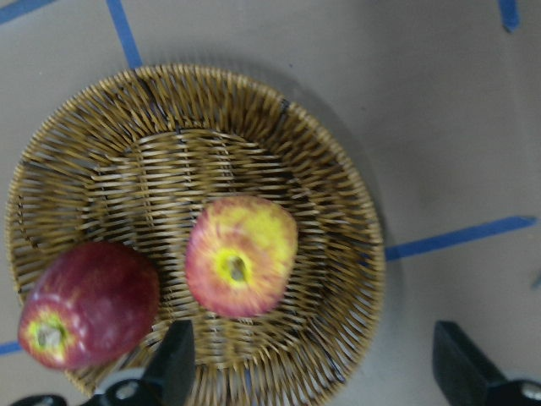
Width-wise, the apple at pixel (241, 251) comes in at 6.0 cm.
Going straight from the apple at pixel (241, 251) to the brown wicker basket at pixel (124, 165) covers 11.7 cm.
